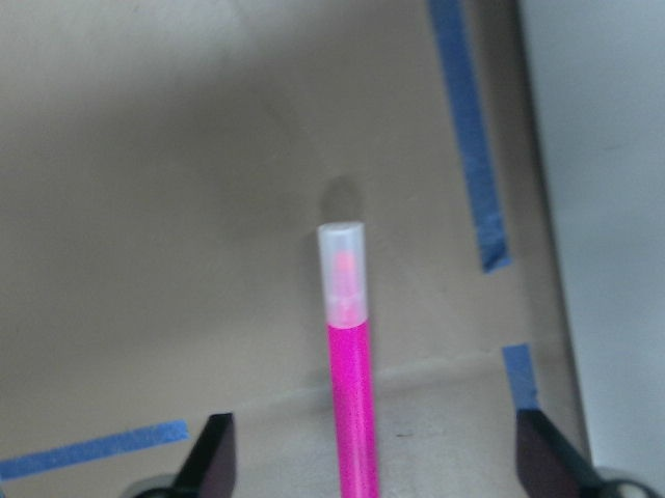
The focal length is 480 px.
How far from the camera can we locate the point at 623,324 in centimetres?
17.0

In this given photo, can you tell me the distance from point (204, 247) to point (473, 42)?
119 millimetres

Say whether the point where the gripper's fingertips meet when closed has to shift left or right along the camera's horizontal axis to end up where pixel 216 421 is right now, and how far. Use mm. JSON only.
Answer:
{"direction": "left", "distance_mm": 47}

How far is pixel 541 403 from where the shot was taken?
191mm

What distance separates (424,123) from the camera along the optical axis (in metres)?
0.166

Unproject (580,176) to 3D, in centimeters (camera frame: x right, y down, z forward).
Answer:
(8.0, -2.4, 15.7)

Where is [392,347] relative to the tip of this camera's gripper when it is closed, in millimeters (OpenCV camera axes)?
(10, -20, 29)

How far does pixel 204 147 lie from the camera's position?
17.4 cm

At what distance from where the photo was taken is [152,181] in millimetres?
178

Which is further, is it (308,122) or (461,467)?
(461,467)

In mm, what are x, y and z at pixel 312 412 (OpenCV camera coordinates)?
(-10, 67, 200)

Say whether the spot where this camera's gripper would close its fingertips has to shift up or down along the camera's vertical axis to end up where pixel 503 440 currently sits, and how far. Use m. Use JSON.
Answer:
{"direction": "down", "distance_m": 0.020}

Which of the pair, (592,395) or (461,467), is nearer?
(592,395)

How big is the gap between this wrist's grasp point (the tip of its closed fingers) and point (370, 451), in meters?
0.044

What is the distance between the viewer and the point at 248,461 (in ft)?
0.684

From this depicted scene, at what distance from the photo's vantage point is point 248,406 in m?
0.201

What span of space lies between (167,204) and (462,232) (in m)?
0.110

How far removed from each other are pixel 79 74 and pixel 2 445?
168 mm

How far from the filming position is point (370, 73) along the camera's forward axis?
16.3 cm

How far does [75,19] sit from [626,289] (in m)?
0.212

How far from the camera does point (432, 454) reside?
0.659 feet

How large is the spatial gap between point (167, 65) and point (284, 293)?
9.1 cm

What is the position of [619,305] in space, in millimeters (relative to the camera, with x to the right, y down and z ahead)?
(100, 19, 169)

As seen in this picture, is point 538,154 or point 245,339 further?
point 245,339

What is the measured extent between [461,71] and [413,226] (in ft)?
0.181
